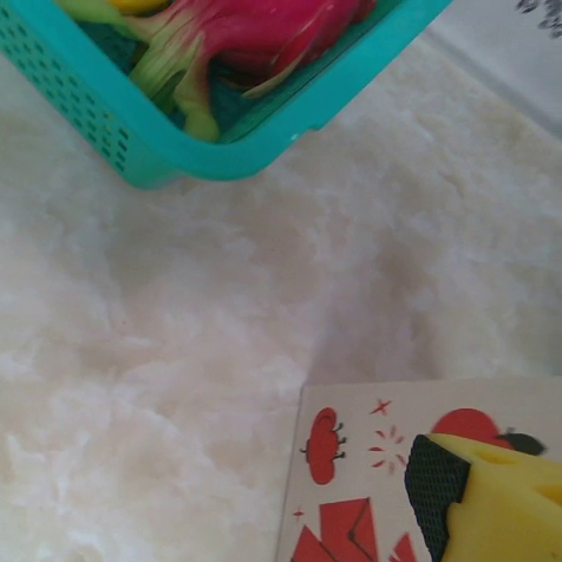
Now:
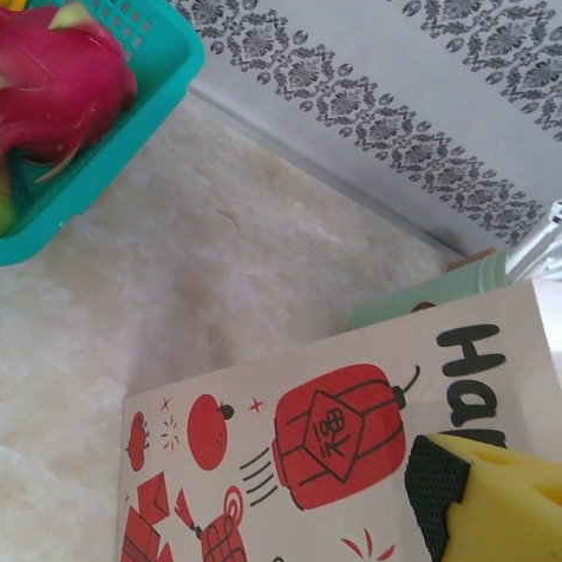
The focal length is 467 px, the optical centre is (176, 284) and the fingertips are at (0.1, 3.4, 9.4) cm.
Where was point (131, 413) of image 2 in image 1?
[314, 407]
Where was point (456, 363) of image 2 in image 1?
out of view
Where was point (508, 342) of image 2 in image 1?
out of view
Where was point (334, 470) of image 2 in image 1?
out of view
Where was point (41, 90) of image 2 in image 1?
out of view
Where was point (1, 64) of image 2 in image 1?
out of view
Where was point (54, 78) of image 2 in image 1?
out of view
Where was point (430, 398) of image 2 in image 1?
out of view
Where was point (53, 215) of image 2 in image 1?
[286, 124]
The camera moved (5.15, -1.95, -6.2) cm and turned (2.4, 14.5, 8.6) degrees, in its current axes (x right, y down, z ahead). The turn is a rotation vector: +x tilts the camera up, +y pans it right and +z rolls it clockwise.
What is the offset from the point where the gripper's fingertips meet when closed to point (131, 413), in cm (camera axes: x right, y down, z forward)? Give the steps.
Same point in image 1: (314, 407)
Lens distortion: small
With the camera's turn undone = (314, 407) rotated by (-2.4, -14.5, -8.6) degrees = (211, 409)
Shift in x = 211 - 131 = 80 px
Pixels from centre = 211 - 176 = 35 px
Depth = (focal length * move right - pixels from centre * move ahead) / shift = (467 * 5.15 - 35 * (-6.2)) / 80 = (2405.05 - (-217)) / 80 = 2622.05 / 80 = 32.8 cm
Right of the camera = (x - centre x) * depth / focal length = (131 - 176) * 32.8 / 467 = -3.2 cm
Down from the camera = (y - centre y) * depth / focal length = (413 - 284) * 32.8 / 467 = 9.1 cm
Offset = (right, down, depth) - fingertips = (-3.2, 9.1, 32.8) - (0.1, 3.4, 9.4) = (-3.3, 5.7, 23.4) cm
Would closing now pinch that exact spot? no
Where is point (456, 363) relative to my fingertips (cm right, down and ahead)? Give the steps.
Same point in image 1: out of view, so can't triangulate
Depth by eye ~ 13.6 cm
Right of the camera = (x - centre x) * depth / focal length = (456 - 176) * 13.6 / 467 = 8.2 cm
Down from the camera = (y - centre y) * depth / focal length = (363 - 284) * 13.6 / 467 = 2.3 cm
Offset = (right, down, depth) - fingertips = (8.2, 2.3, 13.6) - (0.1, 3.4, 9.4) = (8.1, -1.1, 4.2) cm
Would closing now pinch that exact spot? no
